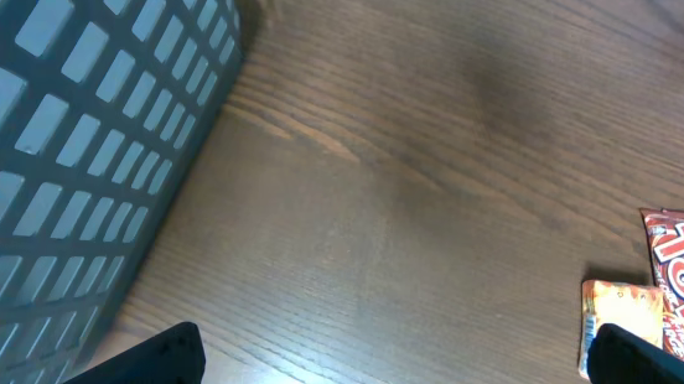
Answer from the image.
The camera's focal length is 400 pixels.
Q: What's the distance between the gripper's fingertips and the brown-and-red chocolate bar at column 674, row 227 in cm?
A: about 34.0cm
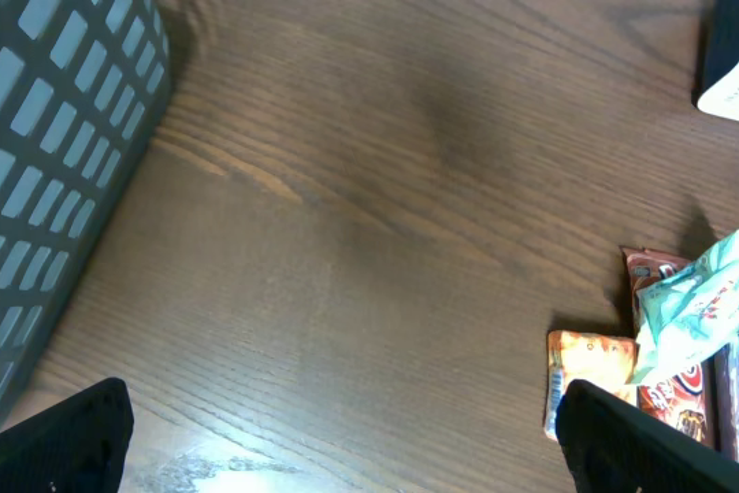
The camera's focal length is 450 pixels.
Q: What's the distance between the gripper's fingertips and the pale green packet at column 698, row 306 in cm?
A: about 30.4cm
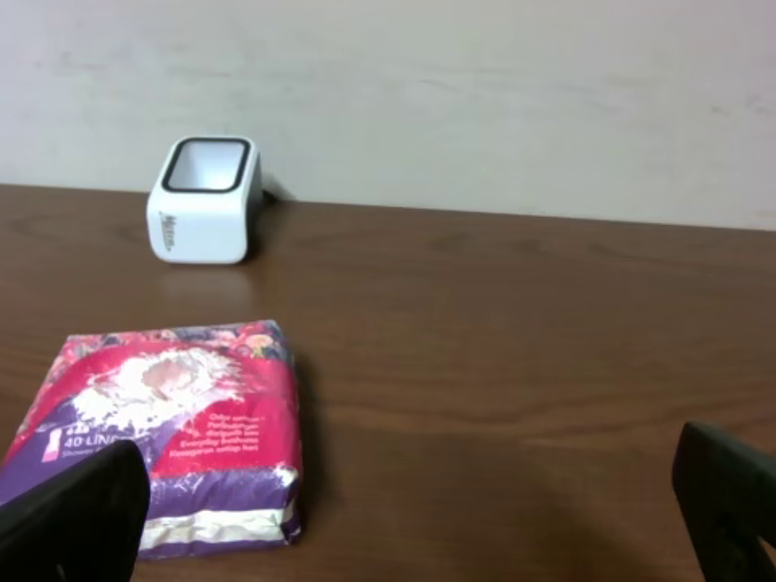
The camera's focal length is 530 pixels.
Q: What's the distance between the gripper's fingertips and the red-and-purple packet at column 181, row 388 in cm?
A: about 19.1cm
